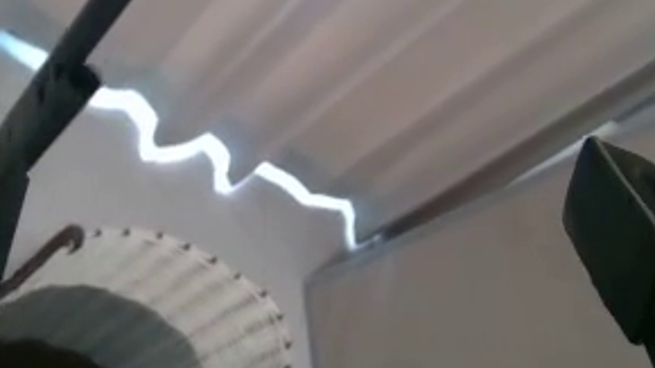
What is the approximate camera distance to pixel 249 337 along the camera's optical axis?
3.000 feet

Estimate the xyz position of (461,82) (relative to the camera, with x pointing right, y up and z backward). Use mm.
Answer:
(262, 203, -1480)

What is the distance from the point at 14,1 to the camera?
1.21 meters

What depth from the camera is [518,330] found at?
1256mm

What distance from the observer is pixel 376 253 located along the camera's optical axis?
1.55m

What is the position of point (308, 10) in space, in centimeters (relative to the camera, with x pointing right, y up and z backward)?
(-3.6, 30.9, -129.1)

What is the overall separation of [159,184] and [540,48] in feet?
2.57

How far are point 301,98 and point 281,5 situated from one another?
0.766 ft

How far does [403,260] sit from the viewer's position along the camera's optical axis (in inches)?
58.81

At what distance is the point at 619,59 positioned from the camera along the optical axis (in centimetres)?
143.2

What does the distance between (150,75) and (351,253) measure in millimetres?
590

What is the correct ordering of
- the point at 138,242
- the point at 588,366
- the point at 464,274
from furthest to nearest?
1. the point at 464,274
2. the point at 588,366
3. the point at 138,242

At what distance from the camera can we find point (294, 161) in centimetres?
165.5

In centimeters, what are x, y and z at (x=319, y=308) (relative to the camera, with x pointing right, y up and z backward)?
(-2.1, -27.1, -160.7)

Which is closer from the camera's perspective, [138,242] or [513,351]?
[138,242]

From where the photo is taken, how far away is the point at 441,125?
158.3 centimetres

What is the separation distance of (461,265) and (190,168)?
59.5 cm

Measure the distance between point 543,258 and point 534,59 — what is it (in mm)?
395

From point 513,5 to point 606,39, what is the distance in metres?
0.20

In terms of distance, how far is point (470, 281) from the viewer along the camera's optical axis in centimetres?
136.1

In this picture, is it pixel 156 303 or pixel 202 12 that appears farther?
pixel 202 12

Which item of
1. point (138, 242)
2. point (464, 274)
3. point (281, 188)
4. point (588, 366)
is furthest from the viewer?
point (281, 188)

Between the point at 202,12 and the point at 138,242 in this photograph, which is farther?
the point at 202,12
